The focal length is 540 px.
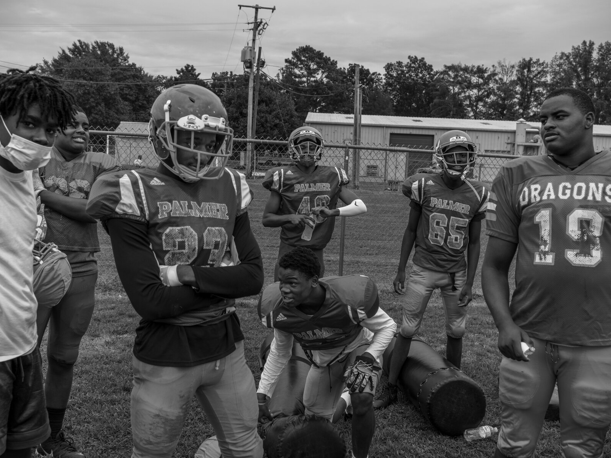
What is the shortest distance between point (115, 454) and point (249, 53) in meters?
28.9

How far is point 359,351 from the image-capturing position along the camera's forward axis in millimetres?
3877

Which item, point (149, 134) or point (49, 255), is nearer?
point (149, 134)

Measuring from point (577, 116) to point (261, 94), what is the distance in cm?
3420

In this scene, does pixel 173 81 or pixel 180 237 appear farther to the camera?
pixel 173 81

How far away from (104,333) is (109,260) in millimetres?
3708

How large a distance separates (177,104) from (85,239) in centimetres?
154

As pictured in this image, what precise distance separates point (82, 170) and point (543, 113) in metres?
2.73

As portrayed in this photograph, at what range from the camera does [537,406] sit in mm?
2688

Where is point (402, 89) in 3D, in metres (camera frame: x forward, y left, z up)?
(77.96, -14.00, 20.12)

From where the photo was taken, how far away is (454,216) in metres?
4.87

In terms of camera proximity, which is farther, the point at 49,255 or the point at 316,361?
the point at 316,361

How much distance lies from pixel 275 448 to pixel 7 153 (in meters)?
2.29

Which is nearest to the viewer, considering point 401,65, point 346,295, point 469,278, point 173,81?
point 346,295

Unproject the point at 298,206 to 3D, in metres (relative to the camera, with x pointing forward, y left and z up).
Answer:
(5.33, 0.07, 0.22)

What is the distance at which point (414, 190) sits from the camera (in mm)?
4984

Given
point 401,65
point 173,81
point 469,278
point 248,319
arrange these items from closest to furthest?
point 469,278
point 248,319
point 173,81
point 401,65

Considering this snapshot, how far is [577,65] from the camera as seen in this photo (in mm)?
61454

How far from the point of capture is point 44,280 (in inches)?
112

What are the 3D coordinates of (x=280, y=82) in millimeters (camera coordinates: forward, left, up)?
(59677, 2777, 16228)

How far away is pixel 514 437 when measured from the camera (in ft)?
8.96

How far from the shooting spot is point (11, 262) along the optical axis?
2085mm

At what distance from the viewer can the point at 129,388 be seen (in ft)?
14.3
